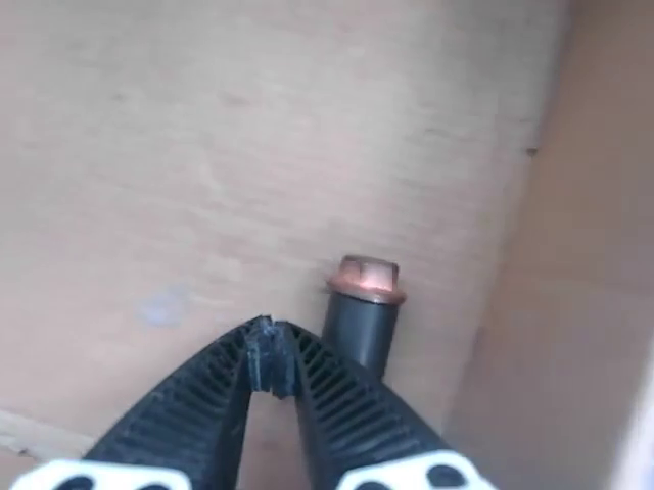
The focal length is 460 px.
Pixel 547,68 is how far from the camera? Approx. 13.2 cm
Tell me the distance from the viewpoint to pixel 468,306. Approx. 13.5 cm
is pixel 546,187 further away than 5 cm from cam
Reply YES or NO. YES
